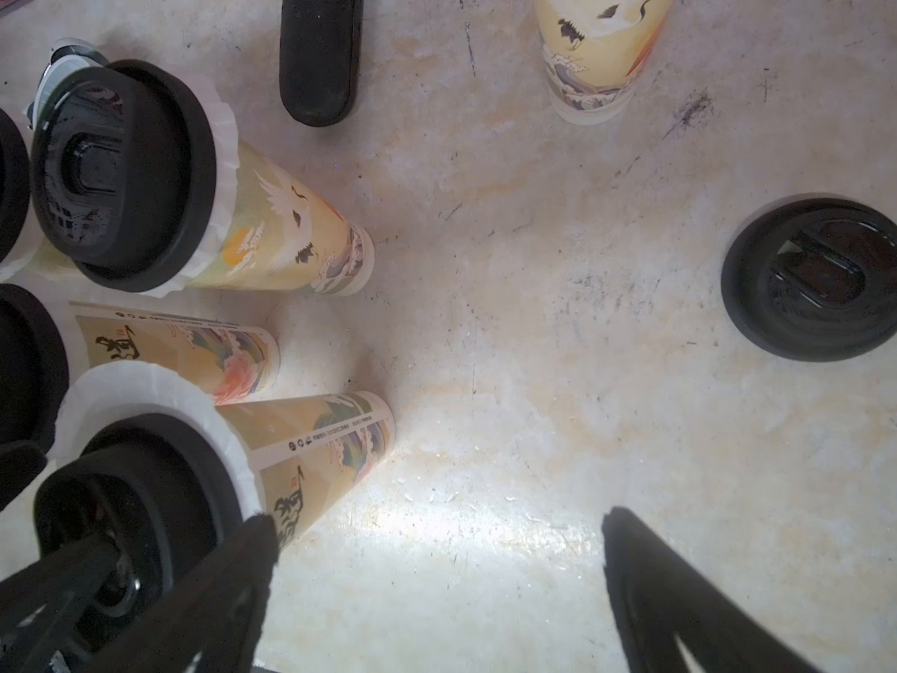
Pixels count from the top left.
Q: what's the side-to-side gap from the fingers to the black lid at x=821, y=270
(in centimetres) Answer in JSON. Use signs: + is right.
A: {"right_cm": 21.9}
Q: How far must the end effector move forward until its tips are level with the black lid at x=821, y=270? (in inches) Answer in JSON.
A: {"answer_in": 5.7}
